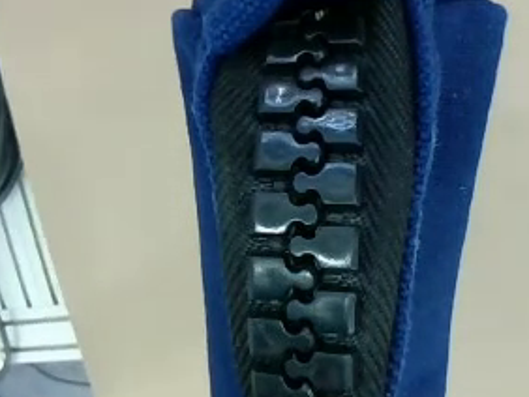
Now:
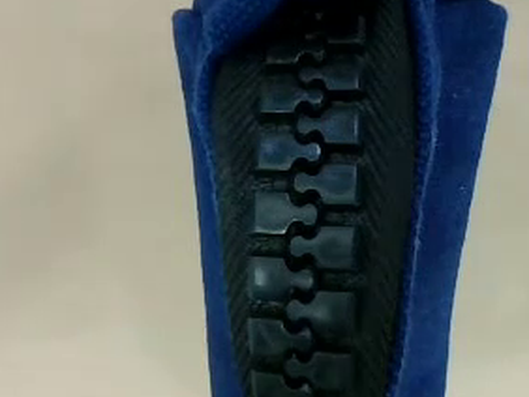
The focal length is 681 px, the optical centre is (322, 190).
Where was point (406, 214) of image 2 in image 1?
on the gripper
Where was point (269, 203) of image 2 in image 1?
moved
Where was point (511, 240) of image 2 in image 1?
out of view
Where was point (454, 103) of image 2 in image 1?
on the gripper
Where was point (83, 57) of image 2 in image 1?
out of view
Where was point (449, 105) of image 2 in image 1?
on the gripper
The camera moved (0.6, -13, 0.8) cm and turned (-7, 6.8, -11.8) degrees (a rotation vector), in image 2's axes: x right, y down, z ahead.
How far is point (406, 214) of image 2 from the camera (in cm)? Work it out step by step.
In image 1: it moves with the camera, so can't triangulate
Depth by eye: about 8.2 cm
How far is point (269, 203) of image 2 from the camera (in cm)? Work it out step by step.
In image 1: it moved, so can't triangulate
Depth by eye: about 8.1 cm
